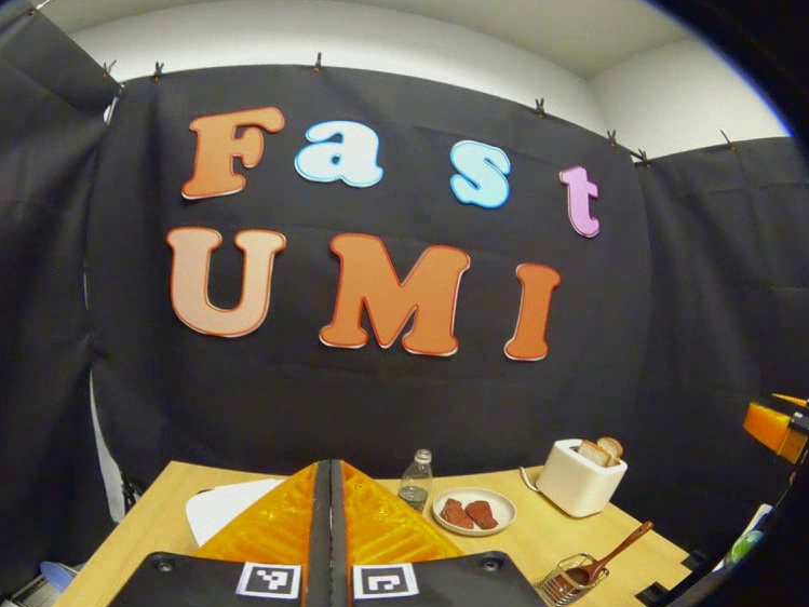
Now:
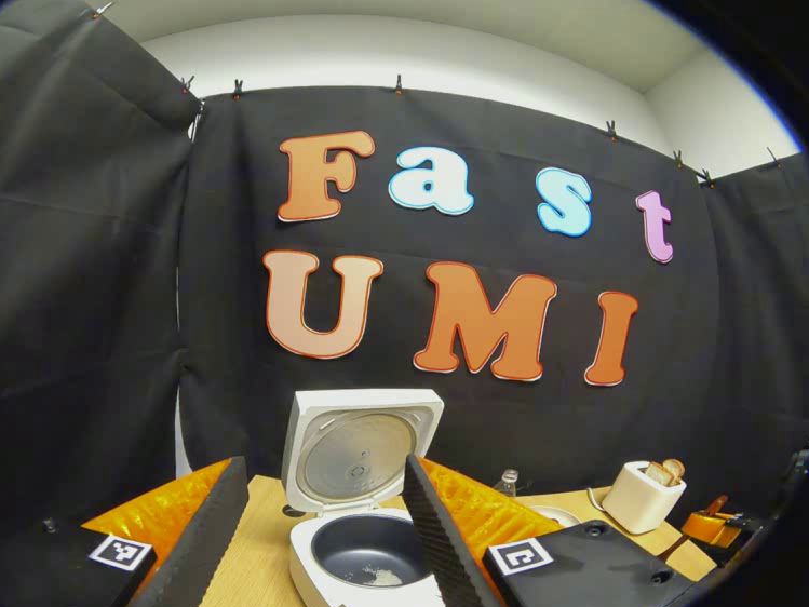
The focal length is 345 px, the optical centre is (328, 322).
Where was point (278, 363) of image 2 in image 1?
[186, 344]
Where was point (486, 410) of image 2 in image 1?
[400, 387]
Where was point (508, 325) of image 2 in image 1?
[418, 298]
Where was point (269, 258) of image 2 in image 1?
[173, 236]
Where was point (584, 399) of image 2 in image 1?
[506, 374]
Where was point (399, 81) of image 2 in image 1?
[318, 59]
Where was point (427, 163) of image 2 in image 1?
[336, 137]
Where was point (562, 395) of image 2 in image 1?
[481, 371]
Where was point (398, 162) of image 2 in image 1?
[306, 136]
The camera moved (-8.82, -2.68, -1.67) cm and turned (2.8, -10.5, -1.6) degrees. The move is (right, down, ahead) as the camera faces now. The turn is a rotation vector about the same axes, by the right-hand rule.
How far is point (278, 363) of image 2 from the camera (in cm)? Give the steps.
In image 1: (186, 344)
Lens distortion: too large to triangulate
Estimated depth ≈ 95.4 cm
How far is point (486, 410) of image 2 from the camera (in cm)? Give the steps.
In image 1: (400, 387)
Lens distortion: too large to triangulate
Estimated depth ≈ 81.6 cm
